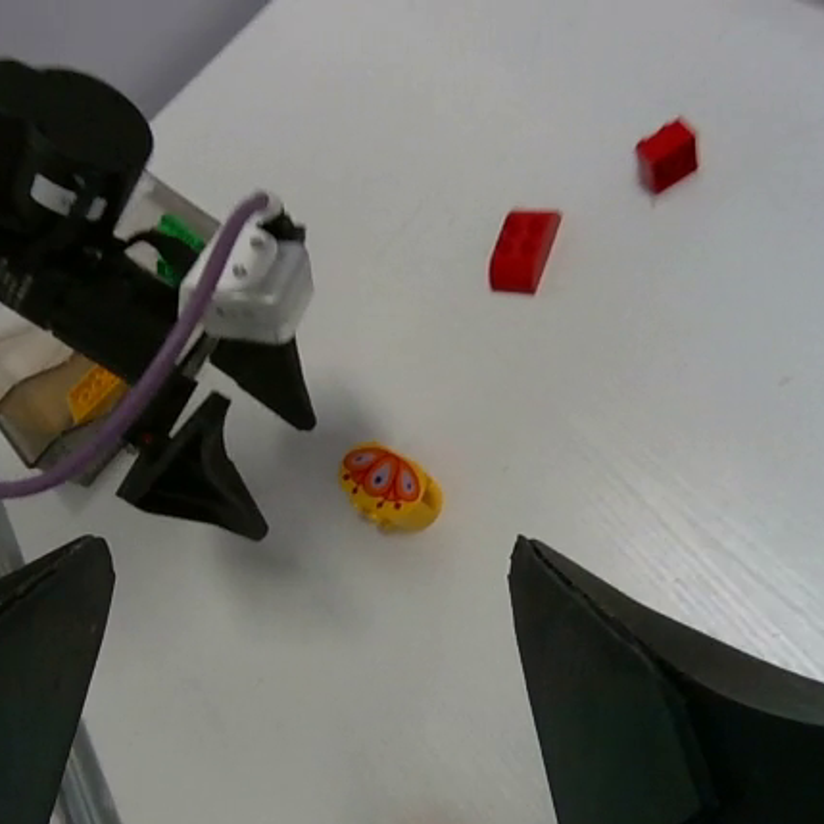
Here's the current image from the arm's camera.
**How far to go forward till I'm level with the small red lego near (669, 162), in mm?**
371 mm

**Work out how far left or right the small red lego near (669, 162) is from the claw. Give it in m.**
0.211 m to the right

